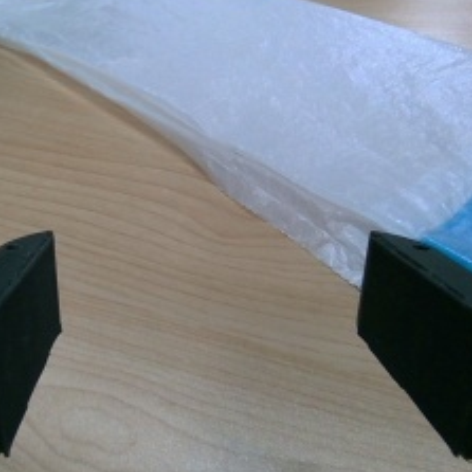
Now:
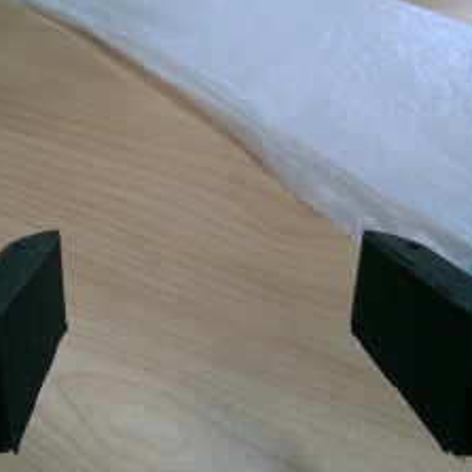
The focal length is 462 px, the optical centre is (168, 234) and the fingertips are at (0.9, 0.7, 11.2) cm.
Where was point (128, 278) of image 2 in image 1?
[77, 291]
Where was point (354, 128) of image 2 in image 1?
[290, 131]
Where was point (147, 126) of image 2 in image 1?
[94, 145]
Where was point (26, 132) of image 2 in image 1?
out of view
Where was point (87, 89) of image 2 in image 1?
[35, 113]
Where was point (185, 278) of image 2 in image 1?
[131, 287]
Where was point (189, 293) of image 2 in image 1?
[135, 300]
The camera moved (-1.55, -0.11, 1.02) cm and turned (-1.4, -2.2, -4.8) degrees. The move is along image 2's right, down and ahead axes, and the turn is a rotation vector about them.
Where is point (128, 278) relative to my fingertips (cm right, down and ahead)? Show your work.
Match in image 1: (77, 291)
Lens distortion: small
With the camera's turn undone = (77, 291) rotated by (1.4, 2.2, 4.8) degrees = (92, 272)
Disparity in x = 92 - 128 = -36 px
Pixels from centre = 92 - 168 = -76 px
Depth = (focal length * move right - pixels from centre * move ahead) / disparity = (462 * (-1.55) - (-76) * 1.02) / (-36) = (-716.1 - (-77.52)) / (-36) = -638.58 / (-36) = 17.7 cm
Right of the camera = (x - centre x) * depth / focal length = (128 - 168) * 17.7 / 462 = -1.5 cm
Down from the camera = (y - centre y) * depth / focal length = (278 - 234) * 17.7 / 462 = 1.7 cm
Offset = (right, down, depth) - fingertips = (-1.5, 1.7, 17.7) - (0.9, 0.7, 11.2) = (-2.4, 1.0, 6.5) cm
Between the fingers? no
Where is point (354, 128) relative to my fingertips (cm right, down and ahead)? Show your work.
Match in image 1: (290, 131)
Lens distortion: small
With the camera's turn undone = (290, 131) rotated by (1.4, 2.2, 4.8) degrees = (319, 129)
Disparity in x = 319 - 354 = -35 px
Pixels from centre = 319 - 168 = 151 px
Depth = (focal length * move right - pixels from centre * move ahead) / disparity = (462 * (-1.55) - 151 * 1.02) / (-35) = (-716.1 - 154.02) / (-35) = -870.12 / (-35) = 24.9 cm
Right of the camera = (x - centre x) * depth / focal length = (354 - 168) * 24.9 / 462 = 10.0 cm
Down from the camera = (y - centre y) * depth / focal length = (128 - 234) * 24.9 / 462 = -5.7 cm
Offset = (right, down, depth) - fingertips = (10.0, -5.7, 24.9) - (0.9, 0.7, 11.2) = (9.1, -6.4, 13.7) cm
Between the fingers? no
